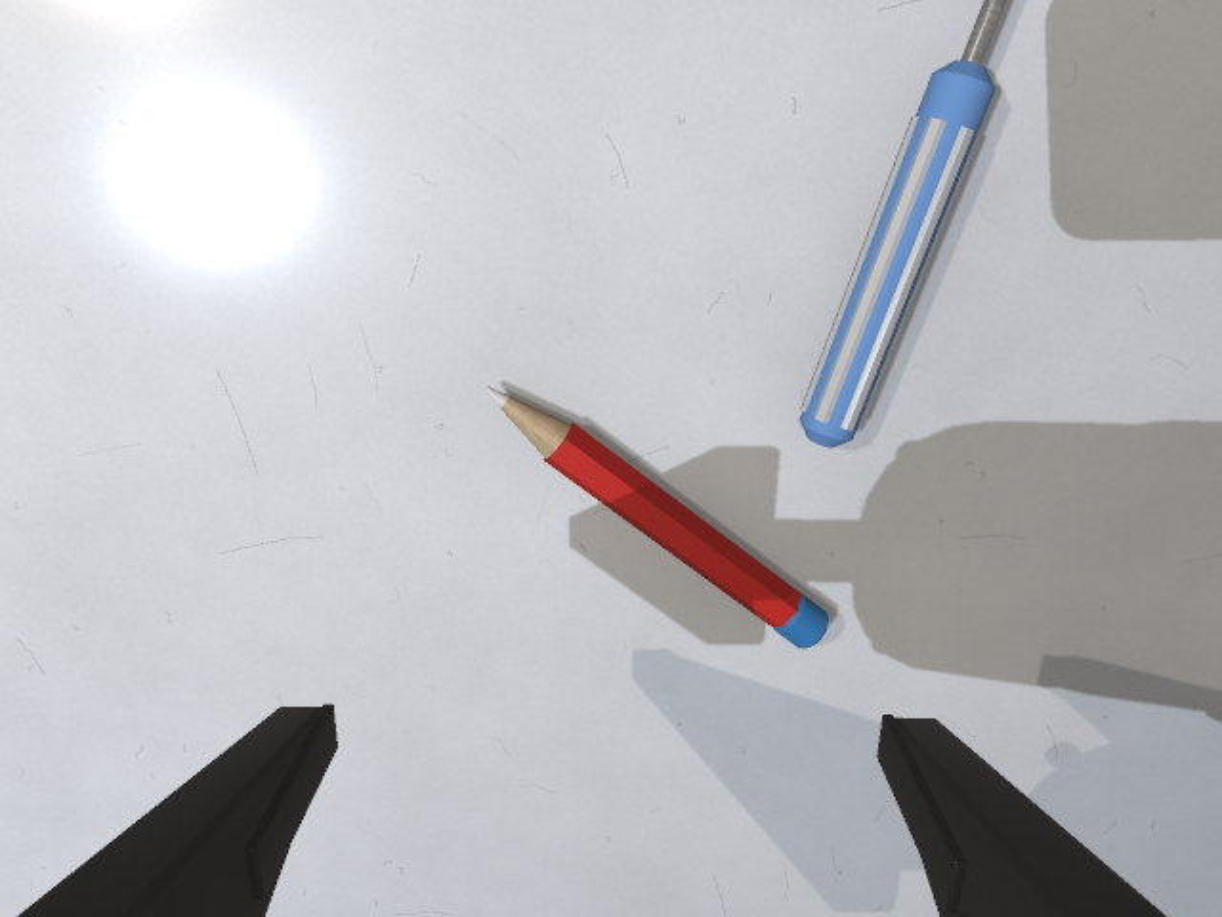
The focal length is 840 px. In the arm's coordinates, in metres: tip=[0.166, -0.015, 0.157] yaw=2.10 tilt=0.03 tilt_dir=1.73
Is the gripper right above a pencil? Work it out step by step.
Pencil: pixel (667, 522)
Spot straight below the gripper: (602, 513)
Offset right in the picture ≈ 0.013 m
Offset up in the picture ≈ 0.002 m
Picture right, in the arm's axes = (cos(yaw), sin(yaw)) = (cos(2.10), sin(2.10)) = (-0.505, 0.863)
Picture up, in the arm's axes = (-sin(yaw), cos(yaw)) = (-0.863, -0.505)
Move = offset right × picture right + offset up × picture up = 0.013 × (-0.505, 0.863) + 0.002 × (-0.863, -0.505) = (-0.008, 0.010) m
Target = tip + move = (0.166, -0.015) + (-0.008, 0.010) = (0.158, -0.005) m
Distance to move = √((-0.008)² + 0.010²) = 0.013 m
Lined up (within 0.02 m)? 0.013 < 0.02, so yes
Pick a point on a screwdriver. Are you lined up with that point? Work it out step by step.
Screwdriver: pixel (900, 239)
Spot straight below the gripper: (602, 513)
Offset right in the picture ≈ 0.051 m
Offset up in the picture ≈ 0.057 m
Picture right, in the arm's axes = (cos(yaw), sin(yaw)) = (cos(2.10), sin(2.10)) = (-0.505, 0.863)
Picture up, in the arm's axes = (-sin(yaw), cos(yaw)) = (-0.863, -0.505)
Move = offset right × picture right + offset up × picture up = 0.051 × (-0.505, 0.863) + 0.057 × (-0.863, -0.505) = (-0.075, 0.015) m
Target = tip + move = (0.166, -0.015) + (-0.075, 0.015) = (0.091, 0.000) m
Distance to move = √((-0.075)² + 0.015²) = 0.076 m
Lined up (within 0.02 m)? 0.076 ≥ 0.02, so no
